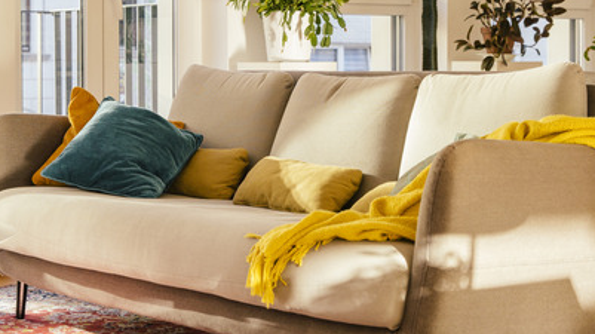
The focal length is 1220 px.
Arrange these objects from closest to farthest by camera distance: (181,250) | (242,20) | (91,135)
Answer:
(181,250) → (91,135) → (242,20)

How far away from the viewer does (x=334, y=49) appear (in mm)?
6504

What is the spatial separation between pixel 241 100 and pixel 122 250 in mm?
1000

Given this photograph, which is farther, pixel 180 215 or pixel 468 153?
pixel 180 215

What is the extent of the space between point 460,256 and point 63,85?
11.5ft

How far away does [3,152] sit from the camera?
4209mm

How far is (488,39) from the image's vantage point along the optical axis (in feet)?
20.0

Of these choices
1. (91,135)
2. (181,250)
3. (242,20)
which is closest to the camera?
(181,250)

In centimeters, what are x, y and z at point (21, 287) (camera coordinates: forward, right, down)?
(413, -94, 41)

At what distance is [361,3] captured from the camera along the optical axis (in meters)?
6.53

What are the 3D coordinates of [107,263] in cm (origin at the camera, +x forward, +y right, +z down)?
(348, -54, 28)

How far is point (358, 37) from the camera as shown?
661cm

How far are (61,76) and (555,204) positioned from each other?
3424 mm

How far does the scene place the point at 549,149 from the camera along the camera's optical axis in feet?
9.40

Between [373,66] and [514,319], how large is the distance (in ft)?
13.0

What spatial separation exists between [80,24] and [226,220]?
2898 mm

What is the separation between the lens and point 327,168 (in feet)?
11.8

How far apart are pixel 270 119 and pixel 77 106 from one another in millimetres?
743

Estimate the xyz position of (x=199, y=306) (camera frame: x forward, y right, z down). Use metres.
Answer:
(3.21, -0.26, 0.37)

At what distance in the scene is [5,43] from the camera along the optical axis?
214 inches

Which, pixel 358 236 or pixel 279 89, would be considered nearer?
pixel 358 236

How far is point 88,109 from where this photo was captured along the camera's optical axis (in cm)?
437

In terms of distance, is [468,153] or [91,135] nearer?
[468,153]
